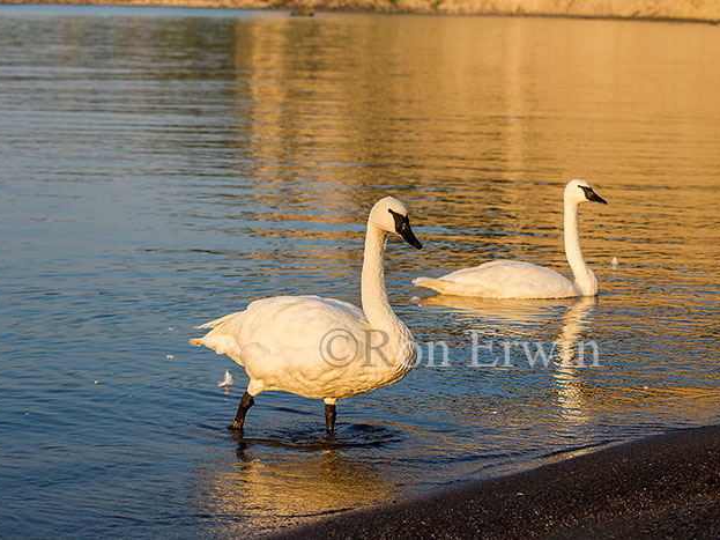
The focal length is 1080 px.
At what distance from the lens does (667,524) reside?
245 inches

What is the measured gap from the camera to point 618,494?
6.74 metres

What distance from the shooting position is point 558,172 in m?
24.4

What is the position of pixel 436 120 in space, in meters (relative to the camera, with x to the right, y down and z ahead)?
(2.40, -4.69, 34.07)

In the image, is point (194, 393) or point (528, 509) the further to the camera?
point (194, 393)

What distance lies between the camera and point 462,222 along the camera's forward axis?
18235 millimetres

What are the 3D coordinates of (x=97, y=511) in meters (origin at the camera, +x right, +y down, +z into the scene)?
(-1.72, 1.58, 7.10)

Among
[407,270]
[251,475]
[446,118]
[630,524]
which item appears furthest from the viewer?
[446,118]

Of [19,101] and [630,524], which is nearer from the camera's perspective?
[630,524]

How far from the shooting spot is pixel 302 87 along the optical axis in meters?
45.0

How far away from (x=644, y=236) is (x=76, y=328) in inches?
382

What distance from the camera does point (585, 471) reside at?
724 cm

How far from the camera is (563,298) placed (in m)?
13.9

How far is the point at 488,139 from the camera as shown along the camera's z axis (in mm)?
29938

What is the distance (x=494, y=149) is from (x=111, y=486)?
2140 cm

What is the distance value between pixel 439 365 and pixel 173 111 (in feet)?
85.3

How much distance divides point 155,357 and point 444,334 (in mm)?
3219

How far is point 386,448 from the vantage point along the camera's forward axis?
8.35 meters

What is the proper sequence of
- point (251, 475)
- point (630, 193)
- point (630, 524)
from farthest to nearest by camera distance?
point (630, 193) > point (251, 475) > point (630, 524)

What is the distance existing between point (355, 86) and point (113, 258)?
31721 mm

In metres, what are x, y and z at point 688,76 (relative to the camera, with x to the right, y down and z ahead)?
(16.84, -9.90, 55.41)

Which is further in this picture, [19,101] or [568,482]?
[19,101]

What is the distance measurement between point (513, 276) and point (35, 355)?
5876 millimetres
